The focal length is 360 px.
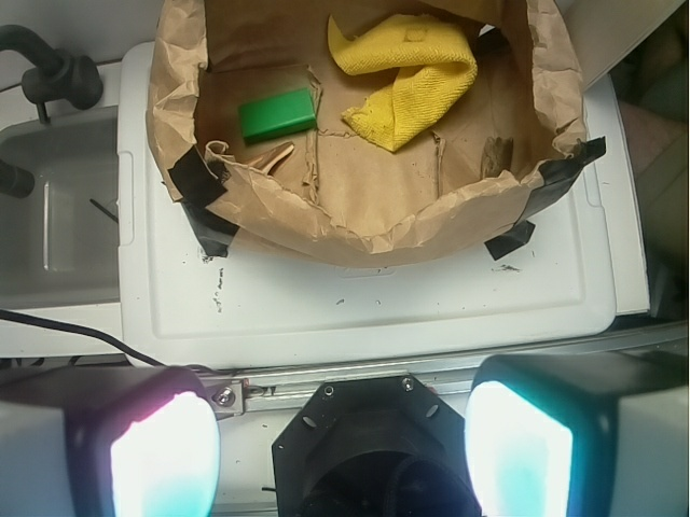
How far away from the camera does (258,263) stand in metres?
0.301

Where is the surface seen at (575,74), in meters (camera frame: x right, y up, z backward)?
(0.148, 0.113, -0.198)

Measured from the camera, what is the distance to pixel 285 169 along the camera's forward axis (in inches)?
11.66

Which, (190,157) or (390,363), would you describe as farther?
(390,363)

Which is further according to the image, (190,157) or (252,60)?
(252,60)

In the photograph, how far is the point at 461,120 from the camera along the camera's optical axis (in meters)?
0.297

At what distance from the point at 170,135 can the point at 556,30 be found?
234 mm

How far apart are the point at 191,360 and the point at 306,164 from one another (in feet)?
0.628

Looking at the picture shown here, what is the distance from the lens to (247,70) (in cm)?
30.1

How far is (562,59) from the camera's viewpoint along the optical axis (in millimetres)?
199

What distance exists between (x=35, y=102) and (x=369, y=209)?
1.074ft

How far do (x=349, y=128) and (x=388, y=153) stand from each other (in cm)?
3.9

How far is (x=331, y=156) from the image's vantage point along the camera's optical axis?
29.9cm

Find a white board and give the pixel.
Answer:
(377,302)

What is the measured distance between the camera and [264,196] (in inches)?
7.05

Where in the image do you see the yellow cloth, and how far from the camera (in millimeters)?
(409, 74), 278 millimeters

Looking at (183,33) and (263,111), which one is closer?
(183,33)

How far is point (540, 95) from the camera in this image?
0.203 m

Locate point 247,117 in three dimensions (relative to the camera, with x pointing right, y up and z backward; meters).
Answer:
(-0.067, 0.121, -0.291)
